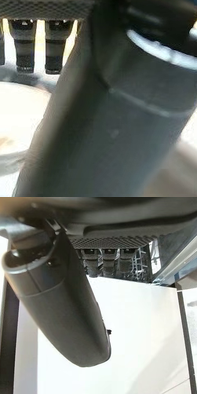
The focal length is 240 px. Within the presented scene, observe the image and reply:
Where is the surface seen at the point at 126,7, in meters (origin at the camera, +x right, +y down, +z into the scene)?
(0.006, -0.020, 0.053)

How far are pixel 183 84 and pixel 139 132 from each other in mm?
15

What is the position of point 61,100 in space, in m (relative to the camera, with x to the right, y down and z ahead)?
(-0.010, 0.000, 0.063)

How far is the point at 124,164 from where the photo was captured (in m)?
0.063

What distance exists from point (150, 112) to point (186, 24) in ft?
0.068

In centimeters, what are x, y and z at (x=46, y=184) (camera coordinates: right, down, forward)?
(-1.5, 2.5, 6.9)

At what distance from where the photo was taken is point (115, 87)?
5.5 centimetres

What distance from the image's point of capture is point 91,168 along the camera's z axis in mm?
64

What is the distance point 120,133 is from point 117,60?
0.71 inches

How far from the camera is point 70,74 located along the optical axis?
0.060m

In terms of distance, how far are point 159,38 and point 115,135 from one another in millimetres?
24

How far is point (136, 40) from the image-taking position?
5.1 centimetres

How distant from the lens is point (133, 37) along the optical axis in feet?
0.167

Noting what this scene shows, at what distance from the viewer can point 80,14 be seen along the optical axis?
7.6cm

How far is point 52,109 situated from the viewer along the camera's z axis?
6.7 centimetres

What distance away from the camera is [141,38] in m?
0.052
